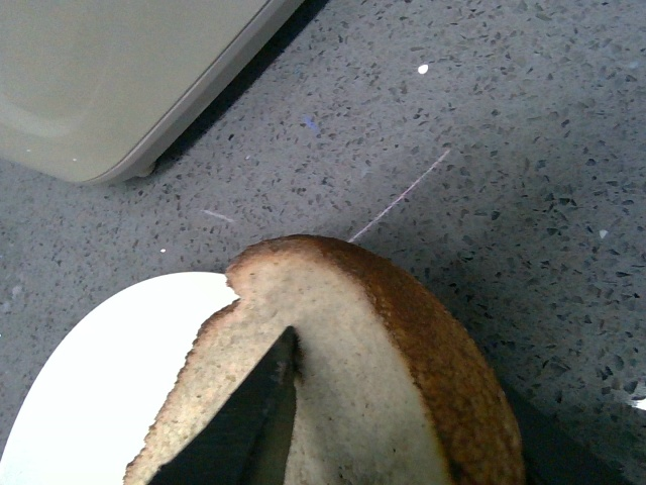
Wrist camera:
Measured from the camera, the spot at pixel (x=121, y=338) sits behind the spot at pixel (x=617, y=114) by 0.054 metres.
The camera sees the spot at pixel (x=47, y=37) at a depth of 0.116 metres.
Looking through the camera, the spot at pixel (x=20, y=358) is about 0.208 metres away.
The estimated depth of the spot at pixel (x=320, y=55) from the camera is 0.158 metres.
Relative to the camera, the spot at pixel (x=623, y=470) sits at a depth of 0.093 metres.
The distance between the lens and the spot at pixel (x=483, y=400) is 0.064 metres.
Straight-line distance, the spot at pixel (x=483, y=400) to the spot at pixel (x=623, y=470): 0.060 metres.
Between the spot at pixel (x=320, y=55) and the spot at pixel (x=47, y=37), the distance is 0.091 metres.
